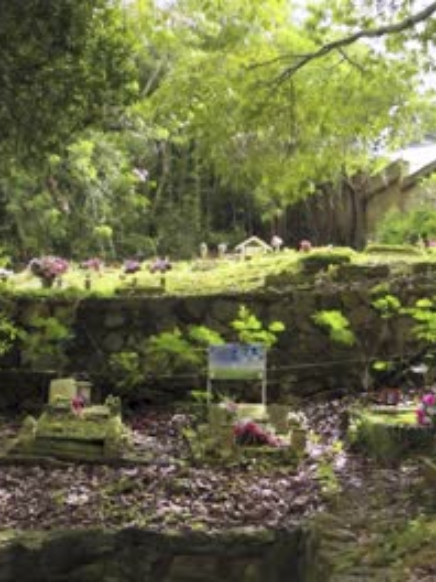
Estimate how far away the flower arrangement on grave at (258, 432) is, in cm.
783.2
